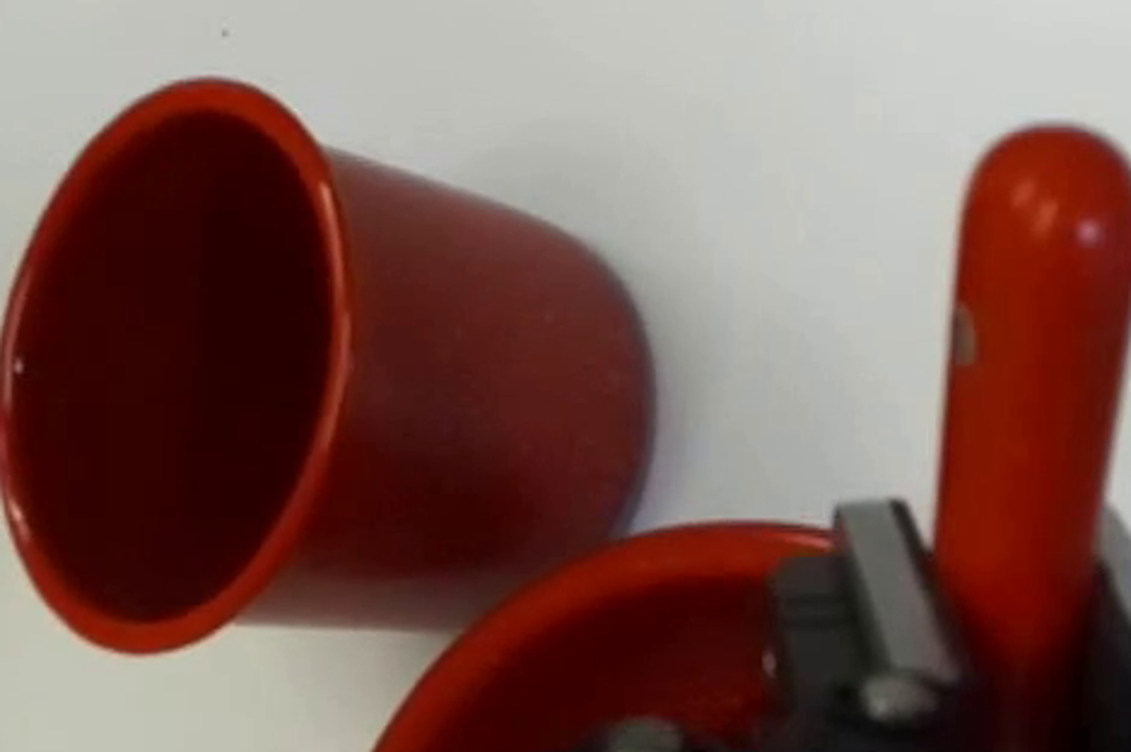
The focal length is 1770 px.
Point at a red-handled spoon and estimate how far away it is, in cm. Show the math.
Position in the image: (1045, 338)
Endpoints: (940, 449), (1108, 466)
Apparent span = √((1108 − 940)² + (466 − 449)²) = 169 px
True span ≈ 1.3 cm
Depth = focal length × true span ÷ apparent span = 1770 × 1.3 ÷ 169 = 13.6 cm
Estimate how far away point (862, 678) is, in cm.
13.5
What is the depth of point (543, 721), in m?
0.239
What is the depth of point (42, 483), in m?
0.310
